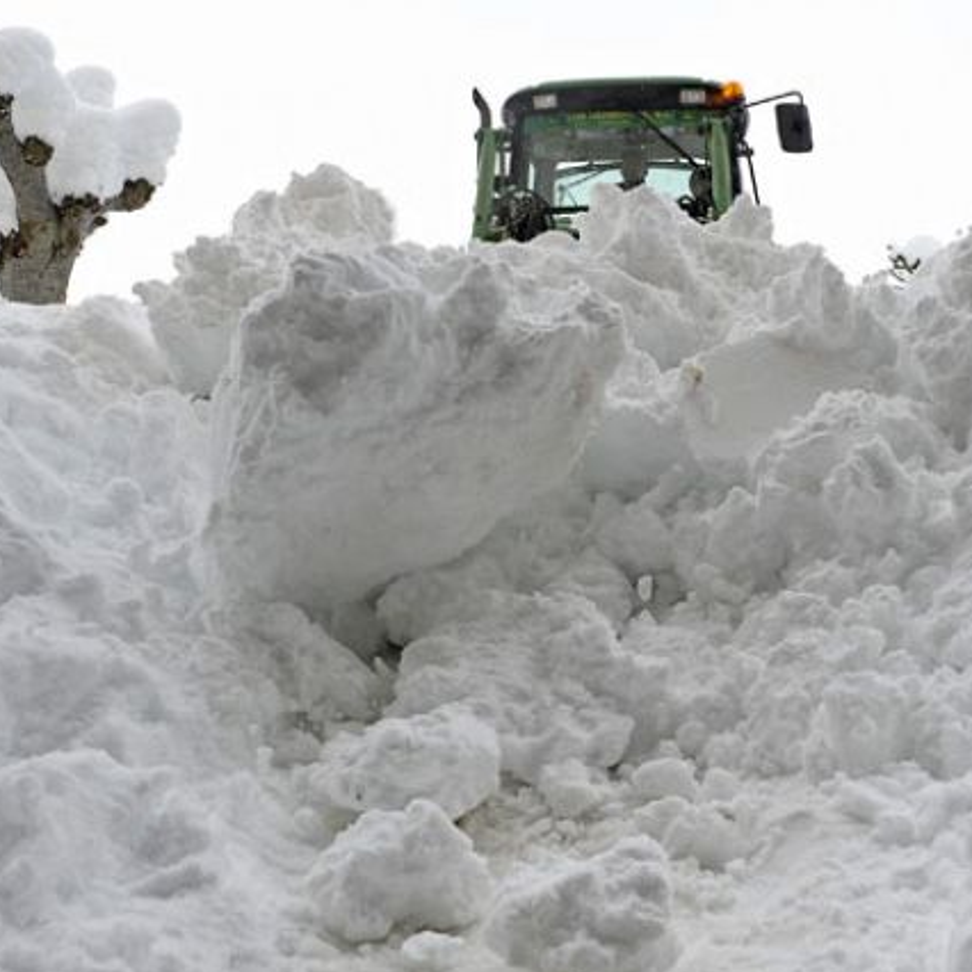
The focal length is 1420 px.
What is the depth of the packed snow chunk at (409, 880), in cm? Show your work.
Edge pixels: (305, 878), (491, 878)
Real size ≈ 30.5 cm
Size in the image = 491 − 305 = 186 px
Depth = focal length × real size ÷ size in the image = 1420 × 30.5 ÷ 186 = 232.8 cm
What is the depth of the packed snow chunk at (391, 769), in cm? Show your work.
Edge pixels: (304, 768), (502, 768)
Real size ≈ 37.1 cm
Size in the image = 502 − 304 = 198 px
Depth = focal length × real size ÷ size in the image = 1420 × 37.1 ÷ 198 = 266.1 cm
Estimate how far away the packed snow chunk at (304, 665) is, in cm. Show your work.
Edge pixels: (238, 613), (374, 716)
Real size ≈ 37.3 cm
Size in the image = √((374 − 238)² + (716 − 613)²) = 171 px
Depth = focal length × real size ÷ size in the image = 1420 × 37.3 ÷ 171 = 309.7 cm
